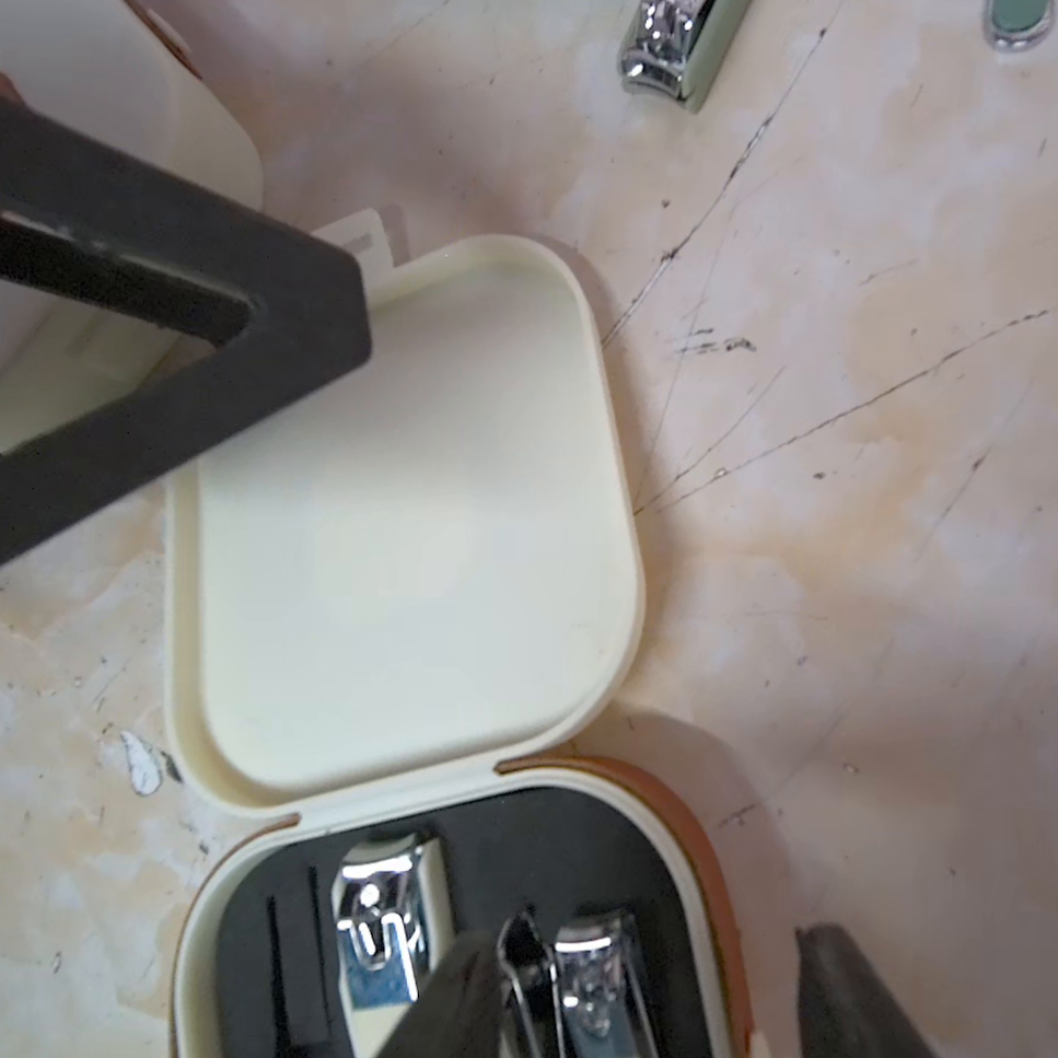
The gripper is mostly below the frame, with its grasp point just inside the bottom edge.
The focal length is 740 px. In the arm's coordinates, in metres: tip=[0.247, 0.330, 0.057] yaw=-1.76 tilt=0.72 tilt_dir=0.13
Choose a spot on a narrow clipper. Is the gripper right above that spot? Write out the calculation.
Narrow clipper: pixel (686, 16)
Where the gripper would land: (692, 934)
Offset right in the image ≈ 0.001 m
Offset up in the image ≈ 0.176 m
Image right, in the arm's axes = (cos(yaw), sin(yaw)) = (cos(-1.76), sin(-1.76)) = (-0.188, -0.982)
Image up, in the arm's axes = (-sin(yaw), cos(yaw)) = (0.982, -0.188)
Move = offset right * image right + offset up * image up = 0.001 * (-0.188, -0.982) + 0.176 * (0.982, -0.188) = (0.173, -0.034) m
Goal = tip + move = (0.247, 0.330) + (0.173, -0.034) = (0.420, 0.296) m
Length of the move = sqrt(0.173^2 + (-0.034)^2) = 0.176 m
Lined up (within 0.02 m)? 0.176 >= 0.02, so no
